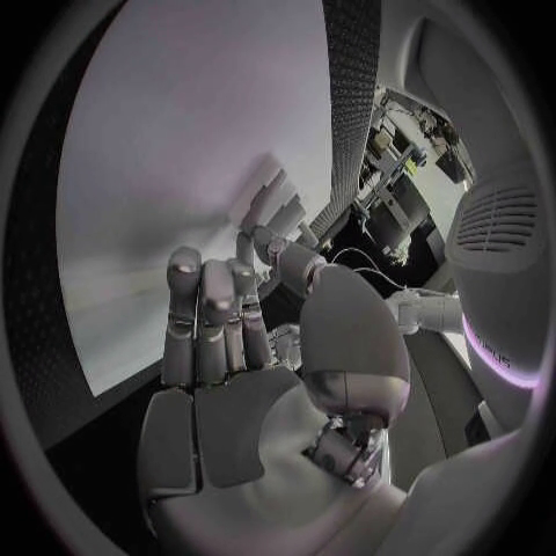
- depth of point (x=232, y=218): 11.9 cm
